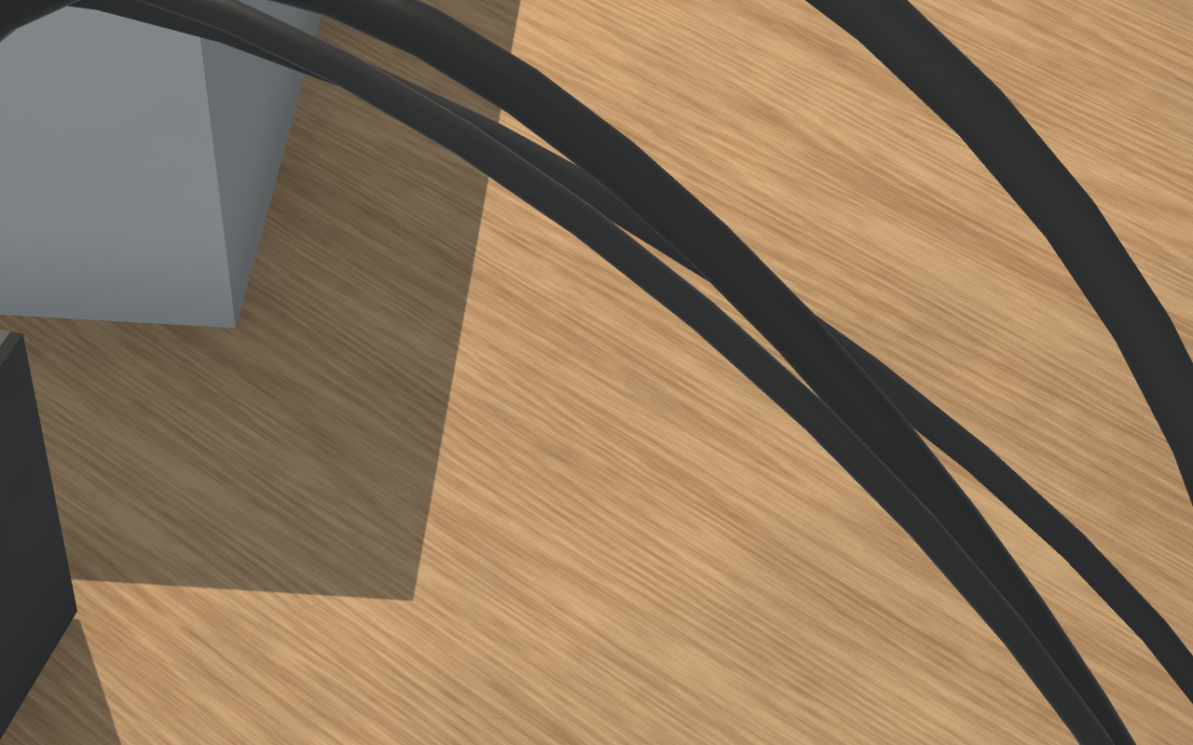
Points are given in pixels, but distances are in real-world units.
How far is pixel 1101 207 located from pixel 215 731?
1.098ft

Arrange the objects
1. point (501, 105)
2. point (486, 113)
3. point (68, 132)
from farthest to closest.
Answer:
point (486, 113) > point (68, 132) > point (501, 105)

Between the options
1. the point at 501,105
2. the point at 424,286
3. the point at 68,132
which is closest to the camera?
the point at 501,105

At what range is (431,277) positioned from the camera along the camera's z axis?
0.806 meters

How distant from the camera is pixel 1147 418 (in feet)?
2.498

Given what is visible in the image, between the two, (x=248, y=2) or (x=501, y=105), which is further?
(x=248, y=2)

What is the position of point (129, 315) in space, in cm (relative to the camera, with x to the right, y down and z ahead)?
(-14.0, -1.7, 78.9)

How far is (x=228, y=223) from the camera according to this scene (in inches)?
30.32

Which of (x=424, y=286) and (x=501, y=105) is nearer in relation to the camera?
(x=501, y=105)

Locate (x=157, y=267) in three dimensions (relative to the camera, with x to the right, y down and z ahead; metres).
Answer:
(-0.130, -0.031, 0.775)

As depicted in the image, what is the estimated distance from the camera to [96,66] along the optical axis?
72.6cm

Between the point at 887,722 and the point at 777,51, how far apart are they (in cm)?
29.3

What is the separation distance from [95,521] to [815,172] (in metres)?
0.261

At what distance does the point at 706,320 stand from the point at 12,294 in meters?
0.415

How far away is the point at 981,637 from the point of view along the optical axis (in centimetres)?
70.0

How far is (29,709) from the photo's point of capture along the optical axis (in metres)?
0.681

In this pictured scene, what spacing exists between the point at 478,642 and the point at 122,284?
0.169 meters

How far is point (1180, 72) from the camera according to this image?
88.5 cm

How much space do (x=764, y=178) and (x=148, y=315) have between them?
201 mm

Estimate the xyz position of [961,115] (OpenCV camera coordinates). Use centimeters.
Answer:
(6.4, -4.5, 45.9)

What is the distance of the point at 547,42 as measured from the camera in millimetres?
897

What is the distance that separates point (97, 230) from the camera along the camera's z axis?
767 millimetres

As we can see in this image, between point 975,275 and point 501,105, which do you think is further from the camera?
point 975,275
